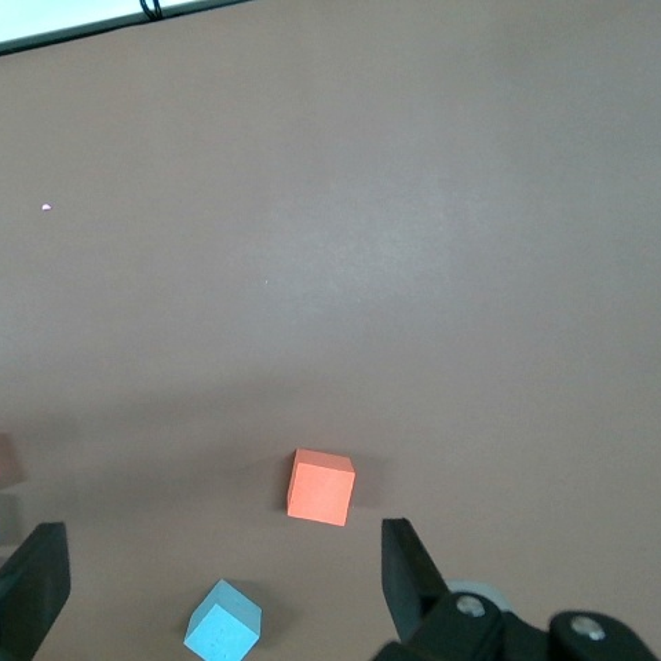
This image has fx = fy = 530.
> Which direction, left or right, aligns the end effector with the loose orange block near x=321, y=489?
Right.
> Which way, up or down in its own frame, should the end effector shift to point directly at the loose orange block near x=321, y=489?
Move the gripper down.
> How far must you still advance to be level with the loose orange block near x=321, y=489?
Around 15.1 in forward.
